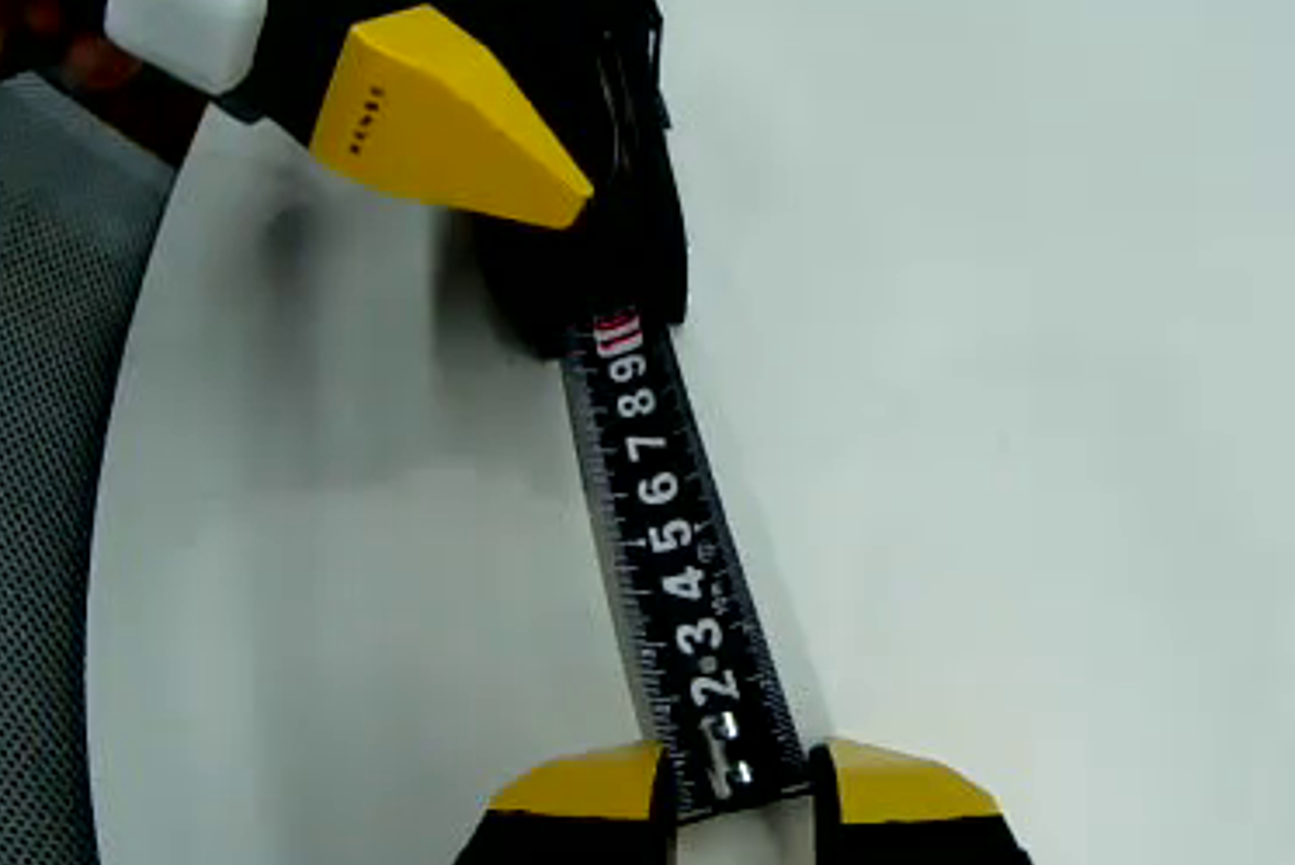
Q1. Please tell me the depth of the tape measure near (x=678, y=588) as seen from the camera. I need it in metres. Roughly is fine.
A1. 0.13 m or so.

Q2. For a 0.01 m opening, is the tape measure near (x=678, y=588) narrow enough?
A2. no

